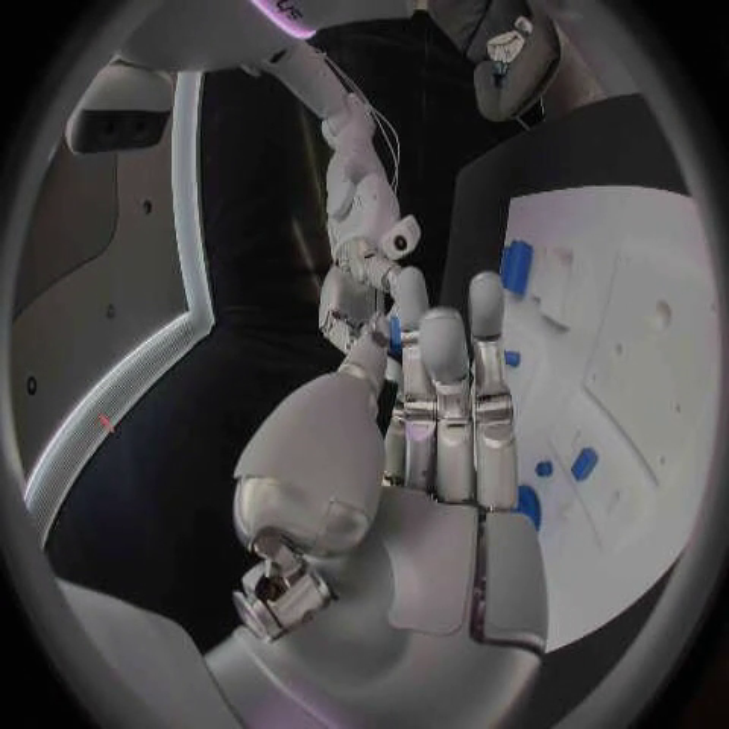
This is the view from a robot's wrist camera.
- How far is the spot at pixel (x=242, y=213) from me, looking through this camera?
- around 100.8 cm
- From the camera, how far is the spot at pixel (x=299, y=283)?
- around 131.4 cm
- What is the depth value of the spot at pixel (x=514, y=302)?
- around 26.3 cm
